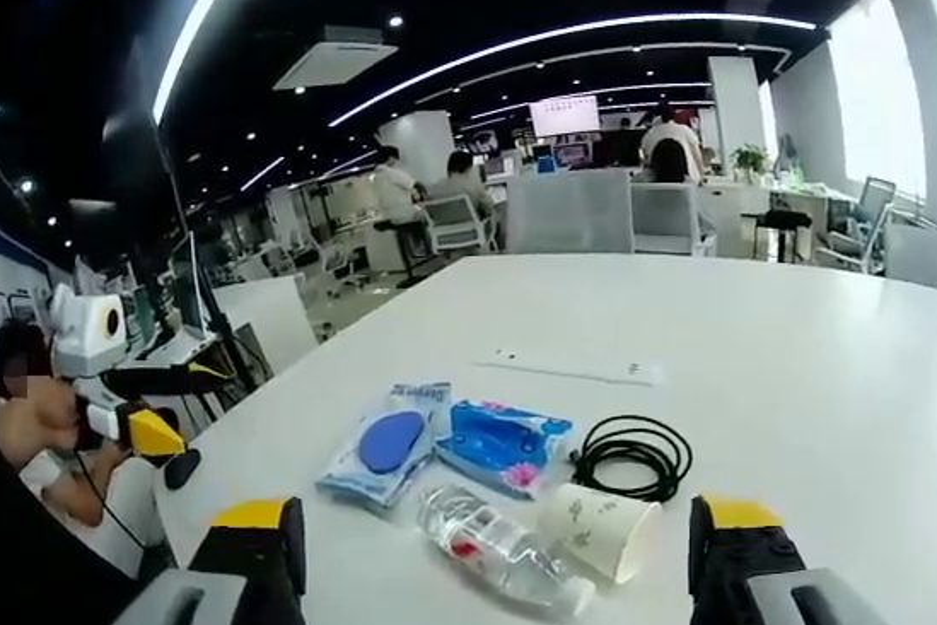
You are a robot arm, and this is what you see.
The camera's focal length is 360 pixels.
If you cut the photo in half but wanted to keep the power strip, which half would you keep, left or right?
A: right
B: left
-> A
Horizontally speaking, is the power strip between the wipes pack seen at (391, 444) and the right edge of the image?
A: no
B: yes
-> B
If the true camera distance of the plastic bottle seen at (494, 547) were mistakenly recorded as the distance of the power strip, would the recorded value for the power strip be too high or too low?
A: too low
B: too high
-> A
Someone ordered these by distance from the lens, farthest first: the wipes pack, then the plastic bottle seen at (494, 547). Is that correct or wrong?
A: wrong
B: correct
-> B
